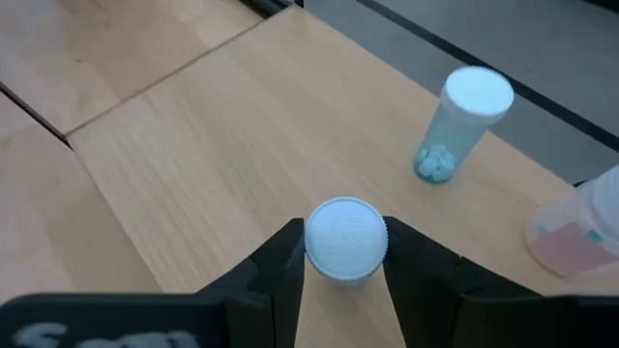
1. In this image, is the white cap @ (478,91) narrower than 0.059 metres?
yep
